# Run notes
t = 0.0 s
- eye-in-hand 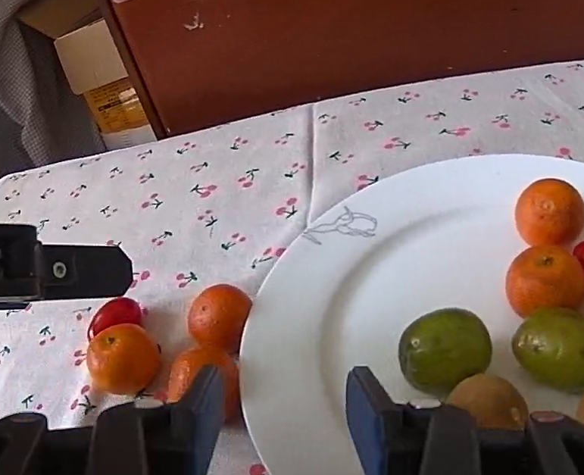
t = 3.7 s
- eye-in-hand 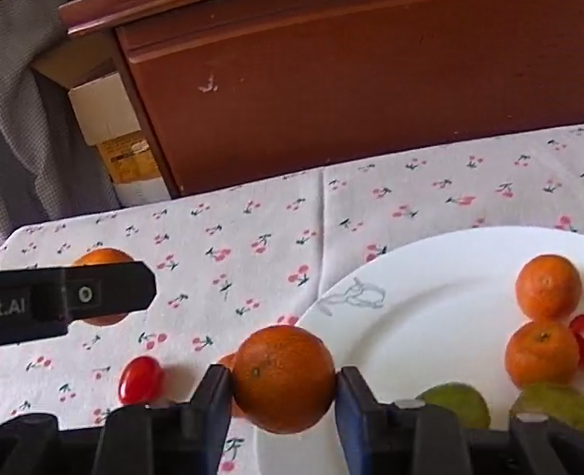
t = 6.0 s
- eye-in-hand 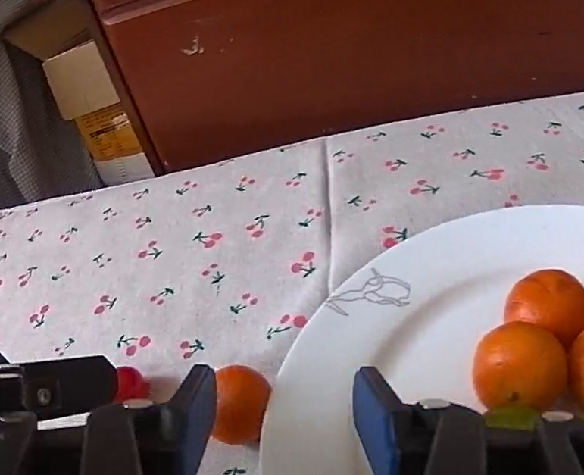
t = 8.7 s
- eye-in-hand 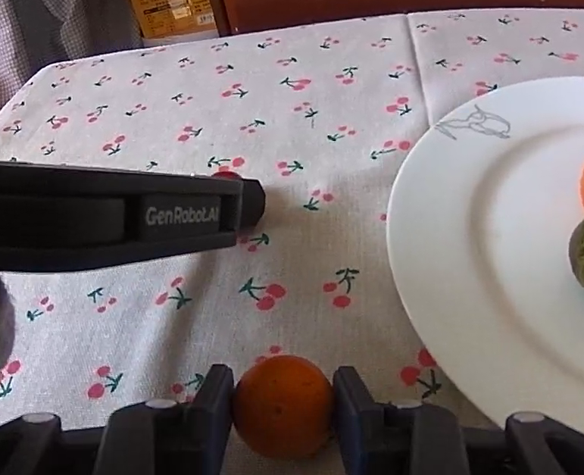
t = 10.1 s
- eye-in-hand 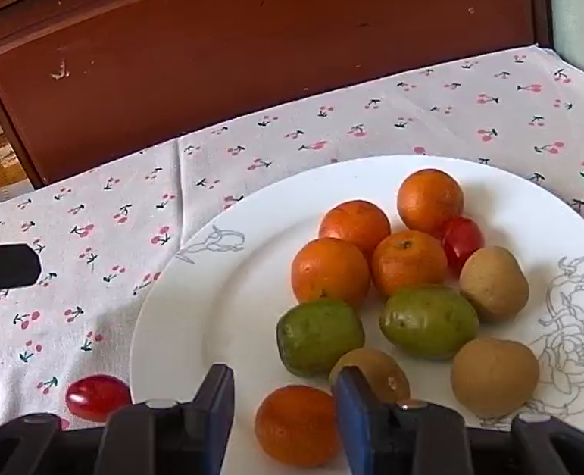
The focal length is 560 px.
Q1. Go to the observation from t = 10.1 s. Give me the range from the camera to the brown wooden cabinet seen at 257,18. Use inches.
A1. About 14.9 inches.

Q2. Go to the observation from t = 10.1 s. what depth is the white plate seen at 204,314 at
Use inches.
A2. About 9.6 inches.

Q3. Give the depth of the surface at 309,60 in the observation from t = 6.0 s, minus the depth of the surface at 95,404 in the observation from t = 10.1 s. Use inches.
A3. 6.5 inches.

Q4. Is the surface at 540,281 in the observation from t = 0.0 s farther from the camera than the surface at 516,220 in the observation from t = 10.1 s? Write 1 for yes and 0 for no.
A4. 0

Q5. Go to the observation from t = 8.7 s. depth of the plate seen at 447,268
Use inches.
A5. About 7.1 inches.

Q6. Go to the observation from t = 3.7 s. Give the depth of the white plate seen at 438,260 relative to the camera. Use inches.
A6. About 11.0 inches.

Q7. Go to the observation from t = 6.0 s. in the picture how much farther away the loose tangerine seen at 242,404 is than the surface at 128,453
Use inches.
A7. About 4.7 inches.

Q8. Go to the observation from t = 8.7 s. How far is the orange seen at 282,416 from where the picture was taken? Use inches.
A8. About 4.9 inches.

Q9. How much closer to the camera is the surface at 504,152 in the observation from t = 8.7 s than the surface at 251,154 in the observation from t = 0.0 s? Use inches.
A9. 5.3 inches.

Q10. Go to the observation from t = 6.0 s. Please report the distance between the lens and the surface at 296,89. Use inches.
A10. About 14.3 inches.

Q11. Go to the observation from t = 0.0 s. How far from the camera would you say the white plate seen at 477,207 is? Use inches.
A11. About 10.0 inches.

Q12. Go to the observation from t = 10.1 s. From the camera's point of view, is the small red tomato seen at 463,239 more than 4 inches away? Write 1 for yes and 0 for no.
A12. 1

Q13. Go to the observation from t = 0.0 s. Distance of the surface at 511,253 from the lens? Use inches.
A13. About 9.1 inches.

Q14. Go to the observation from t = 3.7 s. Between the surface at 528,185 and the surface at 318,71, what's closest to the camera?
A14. The surface at 528,185.

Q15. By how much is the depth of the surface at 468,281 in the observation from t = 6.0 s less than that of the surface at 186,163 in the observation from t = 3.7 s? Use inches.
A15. 9.2 inches.

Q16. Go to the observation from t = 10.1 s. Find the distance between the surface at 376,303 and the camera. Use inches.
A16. About 9.0 inches.

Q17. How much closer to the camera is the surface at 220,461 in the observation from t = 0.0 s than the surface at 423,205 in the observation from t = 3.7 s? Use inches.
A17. 5.4 inches.

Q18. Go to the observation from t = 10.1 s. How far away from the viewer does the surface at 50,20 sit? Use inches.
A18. About 14.3 inches.

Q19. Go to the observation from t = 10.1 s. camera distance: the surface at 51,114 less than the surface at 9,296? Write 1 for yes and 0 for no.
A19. 0

